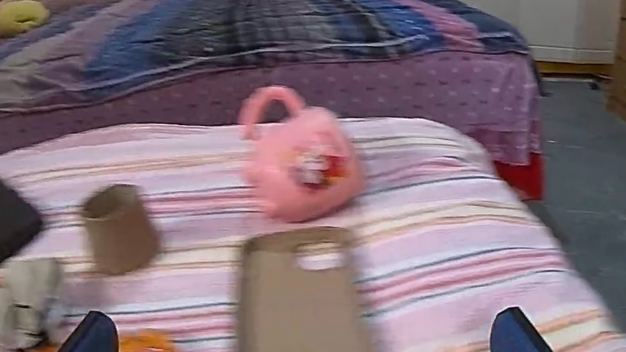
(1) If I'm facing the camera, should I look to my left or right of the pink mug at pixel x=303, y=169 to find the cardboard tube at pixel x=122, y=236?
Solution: Right
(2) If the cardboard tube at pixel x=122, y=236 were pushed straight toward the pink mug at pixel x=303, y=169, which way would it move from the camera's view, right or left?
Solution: Right
